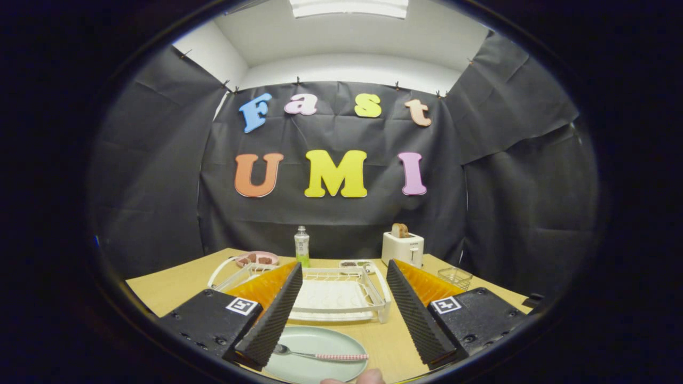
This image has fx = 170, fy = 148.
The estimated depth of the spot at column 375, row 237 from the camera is 91cm.
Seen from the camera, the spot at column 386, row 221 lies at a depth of 93cm.
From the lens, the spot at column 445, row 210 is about 93cm away.
